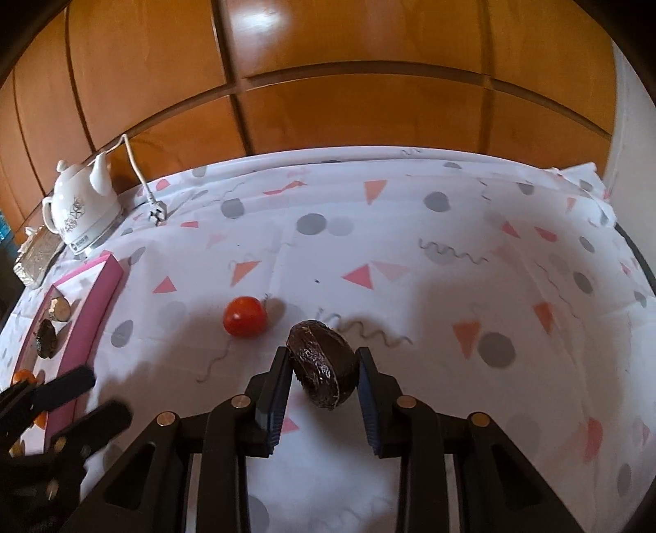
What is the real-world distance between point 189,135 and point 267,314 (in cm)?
36.6

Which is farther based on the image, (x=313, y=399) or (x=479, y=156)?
(x=479, y=156)

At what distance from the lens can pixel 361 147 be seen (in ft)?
1.10

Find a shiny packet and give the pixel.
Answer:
(36, 254)

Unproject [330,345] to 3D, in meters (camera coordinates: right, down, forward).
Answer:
(0.003, 0.025, 0.105)

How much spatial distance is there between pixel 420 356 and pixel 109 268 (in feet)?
1.06

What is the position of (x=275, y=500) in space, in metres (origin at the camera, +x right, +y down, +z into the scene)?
(-0.025, 0.112, 0.095)

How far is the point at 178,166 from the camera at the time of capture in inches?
14.71

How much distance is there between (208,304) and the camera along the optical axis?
195 millimetres

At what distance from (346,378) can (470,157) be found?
0.39m

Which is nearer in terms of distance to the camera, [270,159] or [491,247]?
[491,247]

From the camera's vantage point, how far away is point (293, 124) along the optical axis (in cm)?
32.4

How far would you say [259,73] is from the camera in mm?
261

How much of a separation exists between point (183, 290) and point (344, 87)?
1.094 ft

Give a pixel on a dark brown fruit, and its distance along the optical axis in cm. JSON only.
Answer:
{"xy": [322, 365], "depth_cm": 9.9}

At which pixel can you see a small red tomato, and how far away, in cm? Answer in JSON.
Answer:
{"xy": [244, 317], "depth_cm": 15.8}

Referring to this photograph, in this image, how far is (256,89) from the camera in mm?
282

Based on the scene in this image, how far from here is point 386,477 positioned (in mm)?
100

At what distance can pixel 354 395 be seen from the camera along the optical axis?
0.445ft

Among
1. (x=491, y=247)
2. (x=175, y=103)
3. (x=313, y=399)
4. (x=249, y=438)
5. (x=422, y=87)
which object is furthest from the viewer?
(x=175, y=103)
